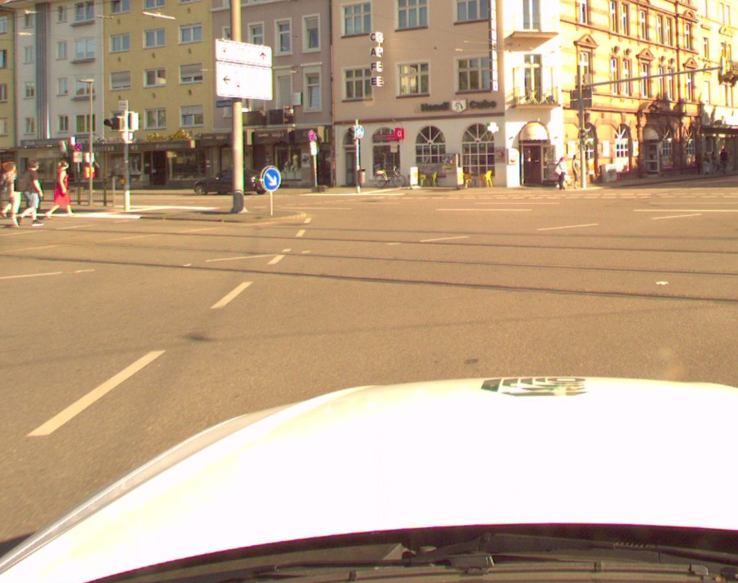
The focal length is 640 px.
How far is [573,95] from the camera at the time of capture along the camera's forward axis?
100 ft

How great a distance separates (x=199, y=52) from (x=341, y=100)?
12.1m

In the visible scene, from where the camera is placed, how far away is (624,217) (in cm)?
1317

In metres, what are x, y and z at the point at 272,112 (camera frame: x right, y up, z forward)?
(-5.86, 10.83, 40.57)

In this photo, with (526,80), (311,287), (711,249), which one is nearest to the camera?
(311,287)

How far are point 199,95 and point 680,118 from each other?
109 ft

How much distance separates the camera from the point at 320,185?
40801 millimetres

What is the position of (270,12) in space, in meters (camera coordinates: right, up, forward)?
(-6.27, 17.09, 39.93)

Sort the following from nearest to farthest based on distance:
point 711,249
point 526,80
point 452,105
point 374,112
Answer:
point 711,249, point 526,80, point 452,105, point 374,112

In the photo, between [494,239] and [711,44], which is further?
[711,44]

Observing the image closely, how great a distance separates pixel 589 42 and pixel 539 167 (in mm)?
7657

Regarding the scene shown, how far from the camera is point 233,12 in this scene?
41.6m

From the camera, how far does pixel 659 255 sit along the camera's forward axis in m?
8.26

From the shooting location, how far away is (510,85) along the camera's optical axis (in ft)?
103

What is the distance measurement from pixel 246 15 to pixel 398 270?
3783 centimetres

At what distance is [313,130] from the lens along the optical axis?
34855mm

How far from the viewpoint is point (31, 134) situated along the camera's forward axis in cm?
5580

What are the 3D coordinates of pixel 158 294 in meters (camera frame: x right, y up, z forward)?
(-2.24, 0.04, 8.10)

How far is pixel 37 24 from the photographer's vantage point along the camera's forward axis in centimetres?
5303

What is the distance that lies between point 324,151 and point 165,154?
41.8 feet

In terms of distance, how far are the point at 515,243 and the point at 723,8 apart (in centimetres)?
4706

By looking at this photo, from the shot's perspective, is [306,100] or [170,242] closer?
[170,242]

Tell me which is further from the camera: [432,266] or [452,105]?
[452,105]
